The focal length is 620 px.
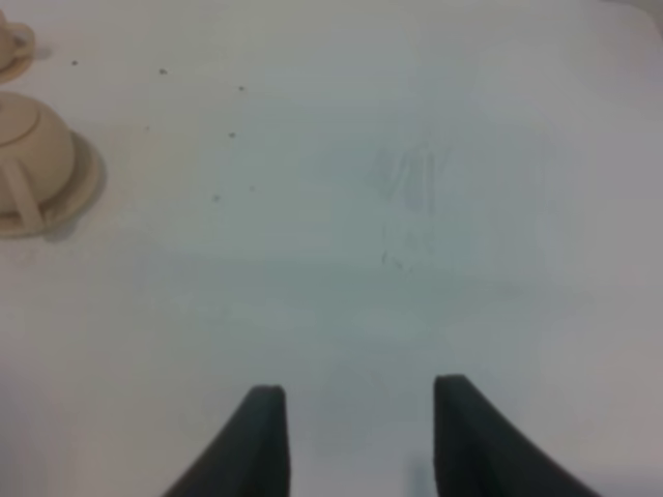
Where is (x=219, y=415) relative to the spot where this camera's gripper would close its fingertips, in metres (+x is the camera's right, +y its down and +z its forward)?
(-0.070, 0.067, 0.254)

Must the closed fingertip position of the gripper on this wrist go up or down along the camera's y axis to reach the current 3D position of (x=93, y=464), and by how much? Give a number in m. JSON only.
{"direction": "down", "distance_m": 0.089}

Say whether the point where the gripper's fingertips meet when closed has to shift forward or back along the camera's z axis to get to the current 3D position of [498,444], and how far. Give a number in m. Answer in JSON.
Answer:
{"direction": "back", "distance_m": 0.030}

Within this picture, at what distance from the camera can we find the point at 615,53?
0.612m

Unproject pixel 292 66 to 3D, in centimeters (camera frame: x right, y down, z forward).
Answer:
(-3.4, -17.2, 57.8)

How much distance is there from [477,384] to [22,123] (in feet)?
1.084

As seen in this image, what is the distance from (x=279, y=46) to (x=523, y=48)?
237 mm

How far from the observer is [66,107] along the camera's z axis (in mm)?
531

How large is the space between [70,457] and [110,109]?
0.297 m

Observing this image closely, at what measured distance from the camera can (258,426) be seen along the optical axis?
0.099 m

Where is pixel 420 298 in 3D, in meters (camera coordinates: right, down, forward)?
(0.062, 0.031, 0.425)

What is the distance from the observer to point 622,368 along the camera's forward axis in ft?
1.290

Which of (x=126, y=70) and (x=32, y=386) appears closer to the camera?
(x=32, y=386)

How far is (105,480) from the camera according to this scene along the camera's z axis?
35.1 centimetres

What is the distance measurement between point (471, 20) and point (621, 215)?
27.6cm

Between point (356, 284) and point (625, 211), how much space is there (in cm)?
21.7

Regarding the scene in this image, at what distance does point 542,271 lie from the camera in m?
0.442

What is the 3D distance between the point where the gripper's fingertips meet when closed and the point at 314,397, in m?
0.267

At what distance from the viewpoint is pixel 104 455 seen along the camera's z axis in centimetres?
36.0

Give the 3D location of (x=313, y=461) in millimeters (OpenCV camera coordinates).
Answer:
(-9, 119, 358)

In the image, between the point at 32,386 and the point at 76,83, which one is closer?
the point at 32,386

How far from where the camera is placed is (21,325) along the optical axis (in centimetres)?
40.6

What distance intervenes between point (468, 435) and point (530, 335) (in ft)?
1.090

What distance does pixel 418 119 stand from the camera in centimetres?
53.9
